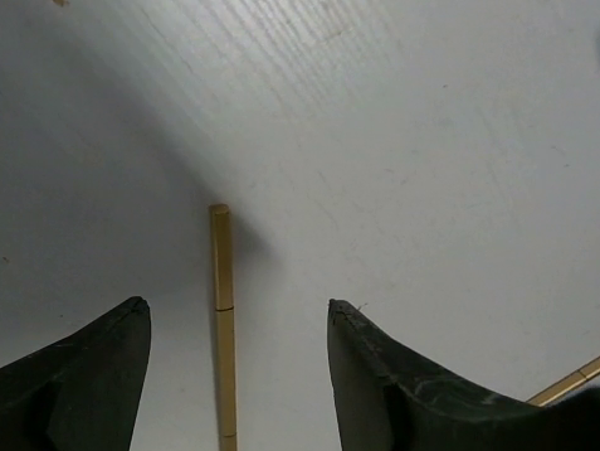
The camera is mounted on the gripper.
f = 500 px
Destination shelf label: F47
- Which one is farther, camera-wise: the surface at column 327, row 11 or the tan stick @ column 224, row 350? Answer in JSON.
- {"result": "tan stick @ column 224, row 350"}
- Please compare the surface at column 13, row 364 and the surface at column 317, row 362 and say which is nearer to the camera. Answer in JSON.
- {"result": "surface at column 13, row 364"}
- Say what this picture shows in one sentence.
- The picture looks down past two black gripper fingers at a scuffed pale surface, with one tan stick between the fingers and part of another at the lower right.
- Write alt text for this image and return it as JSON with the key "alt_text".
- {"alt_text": "Two thin tan sticks with dark lines across them on a pale surface, with black gripper fingers at the bottom edge"}
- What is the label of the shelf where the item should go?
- Shelf F47
- How far is the surface at column 164, row 145 from where the picture was taken in metres? No need to be exact. Answer in JSON.
- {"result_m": 0.15}
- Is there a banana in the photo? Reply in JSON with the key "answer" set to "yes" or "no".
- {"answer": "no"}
- Along the camera's optical axis, how much farther is the surface at column 398, row 184 than the surface at column 112, row 223 in metres? No need to be exact. Answer in JSON.
- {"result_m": 0.03}
